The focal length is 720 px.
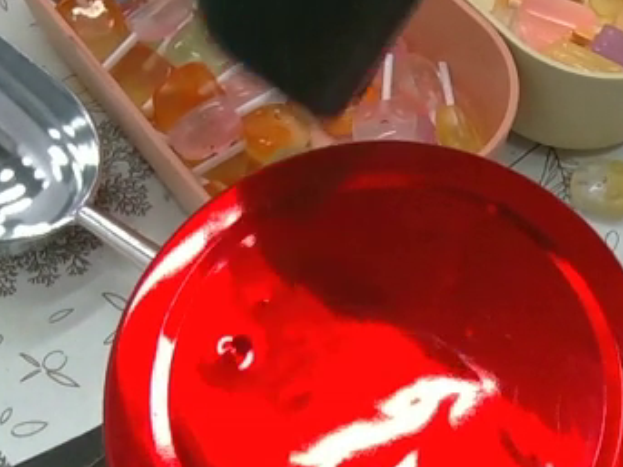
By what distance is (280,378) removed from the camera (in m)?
0.08

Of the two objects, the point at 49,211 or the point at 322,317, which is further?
the point at 49,211

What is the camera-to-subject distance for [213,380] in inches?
3.19

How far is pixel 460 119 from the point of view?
23.3cm

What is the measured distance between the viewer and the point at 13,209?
228 millimetres

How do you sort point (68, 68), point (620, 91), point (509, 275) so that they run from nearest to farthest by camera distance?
point (509, 275) → point (620, 91) → point (68, 68)

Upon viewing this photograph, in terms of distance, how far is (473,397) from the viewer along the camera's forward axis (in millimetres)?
77

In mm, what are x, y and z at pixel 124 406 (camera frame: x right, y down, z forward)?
(-20, 19, 80)

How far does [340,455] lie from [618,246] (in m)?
0.18

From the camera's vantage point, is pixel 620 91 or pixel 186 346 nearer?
pixel 186 346

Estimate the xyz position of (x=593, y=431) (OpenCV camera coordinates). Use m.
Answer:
(0.030, 0.021, 0.071)

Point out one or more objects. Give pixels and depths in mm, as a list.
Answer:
- red lid [384,433]: 76 mm

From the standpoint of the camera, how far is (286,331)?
0.08m

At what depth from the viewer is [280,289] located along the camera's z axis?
86 millimetres

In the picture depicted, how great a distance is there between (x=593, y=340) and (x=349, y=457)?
0.098ft

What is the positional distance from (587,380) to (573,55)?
0.19 m

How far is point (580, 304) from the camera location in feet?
0.26

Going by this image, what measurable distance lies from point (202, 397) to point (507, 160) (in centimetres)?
18.7
